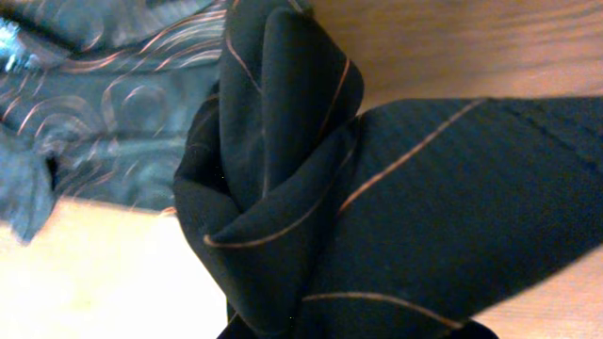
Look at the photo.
The spot at (417, 34) is at a depth of 178mm.
The spot at (99, 247) is at a depth of 308mm.
The spot at (110, 109) is at a depth of 243mm.
The spot at (383, 57) is at a depth of 187mm.
The spot at (86, 268) is at a depth of 326mm.
The spot at (369, 277) is at a depth of 69mm.
The camera sees the spot at (135, 136) at a depth of 247mm.
